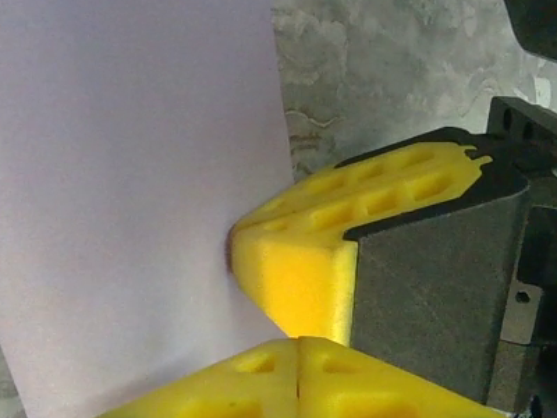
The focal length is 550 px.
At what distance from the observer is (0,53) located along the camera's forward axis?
0.307ft

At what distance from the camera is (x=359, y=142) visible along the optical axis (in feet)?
0.59

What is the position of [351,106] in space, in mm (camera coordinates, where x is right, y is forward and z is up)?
(23, 172, 33)

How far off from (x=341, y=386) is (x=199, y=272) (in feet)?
0.23

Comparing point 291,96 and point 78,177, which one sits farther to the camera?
point 291,96

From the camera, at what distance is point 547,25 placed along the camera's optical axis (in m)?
0.12

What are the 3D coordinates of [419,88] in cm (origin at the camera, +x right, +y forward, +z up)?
(5.3, 20.1, 4.5)

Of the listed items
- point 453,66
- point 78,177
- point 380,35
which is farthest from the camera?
point 453,66

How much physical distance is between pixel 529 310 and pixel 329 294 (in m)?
0.05

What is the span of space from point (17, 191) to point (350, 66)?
0.10 meters

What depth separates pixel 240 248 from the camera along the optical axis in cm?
13.8

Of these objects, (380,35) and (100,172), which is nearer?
(100,172)

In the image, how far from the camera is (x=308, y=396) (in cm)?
7.2

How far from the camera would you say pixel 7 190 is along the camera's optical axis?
0.10 m

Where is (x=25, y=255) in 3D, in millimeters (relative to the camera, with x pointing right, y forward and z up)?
(-48, 105, -9)

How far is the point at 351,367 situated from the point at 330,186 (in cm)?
7.4

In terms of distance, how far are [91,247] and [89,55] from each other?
39mm

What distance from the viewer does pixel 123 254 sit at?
0.398 feet

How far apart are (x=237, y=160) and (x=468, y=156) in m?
0.06

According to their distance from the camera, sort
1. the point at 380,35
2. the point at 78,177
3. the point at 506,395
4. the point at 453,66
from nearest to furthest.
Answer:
the point at 78,177
the point at 506,395
the point at 380,35
the point at 453,66

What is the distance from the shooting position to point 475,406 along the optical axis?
6.9 centimetres

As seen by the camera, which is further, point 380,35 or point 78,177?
point 380,35

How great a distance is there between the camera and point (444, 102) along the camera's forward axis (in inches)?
8.57
